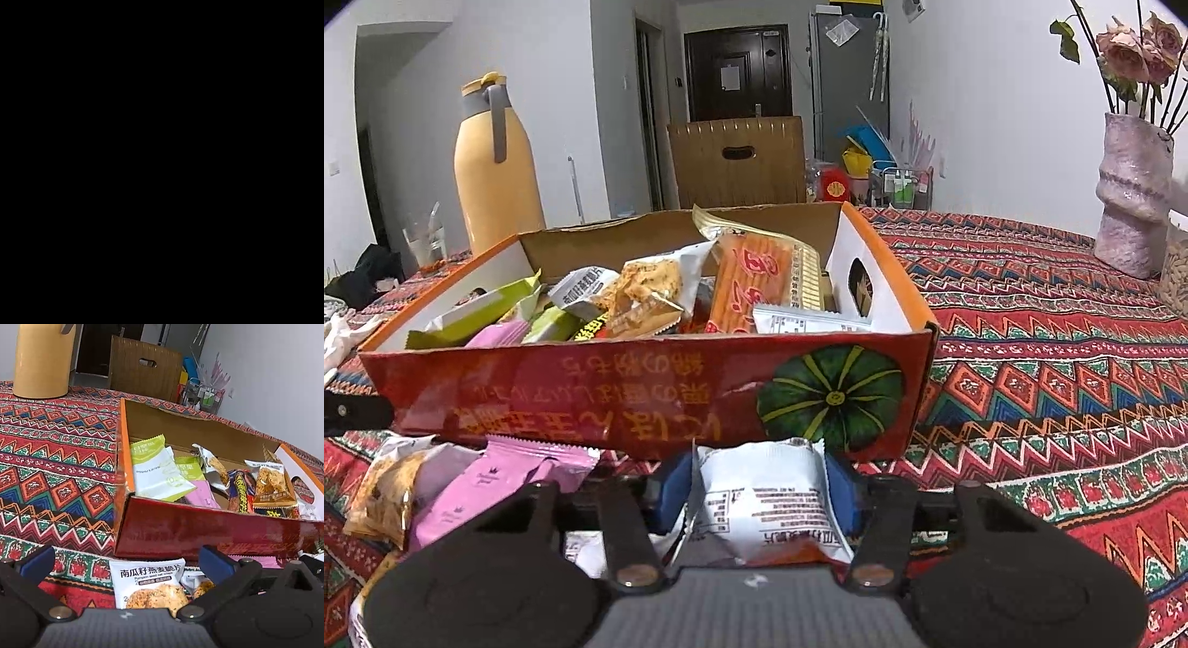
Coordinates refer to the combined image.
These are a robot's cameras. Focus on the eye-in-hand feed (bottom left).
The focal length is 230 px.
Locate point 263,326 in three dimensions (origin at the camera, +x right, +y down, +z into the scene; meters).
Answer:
(0.863, -1.251, 1.318)

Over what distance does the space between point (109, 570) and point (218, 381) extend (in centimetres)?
230.0

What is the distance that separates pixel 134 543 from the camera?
0.560 feet

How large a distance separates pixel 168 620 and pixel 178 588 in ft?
0.350

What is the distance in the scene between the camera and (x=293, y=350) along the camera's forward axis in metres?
1.034

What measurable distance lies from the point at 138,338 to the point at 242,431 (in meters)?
4.583

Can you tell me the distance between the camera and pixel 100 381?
363.1 centimetres

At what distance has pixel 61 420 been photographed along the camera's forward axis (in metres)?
0.355

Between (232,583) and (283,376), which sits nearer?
(232,583)

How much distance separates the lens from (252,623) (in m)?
0.052

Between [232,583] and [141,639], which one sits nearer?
[141,639]

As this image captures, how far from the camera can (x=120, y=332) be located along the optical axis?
3725mm

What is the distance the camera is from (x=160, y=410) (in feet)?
1.092

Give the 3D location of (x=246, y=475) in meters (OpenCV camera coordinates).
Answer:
(0.121, -0.015, 0.302)

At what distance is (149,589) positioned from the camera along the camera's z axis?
0.498 feet

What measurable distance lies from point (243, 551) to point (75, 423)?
1.076ft

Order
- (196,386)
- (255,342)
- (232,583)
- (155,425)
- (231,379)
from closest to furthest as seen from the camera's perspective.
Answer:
(232,583)
(155,425)
(255,342)
(231,379)
(196,386)
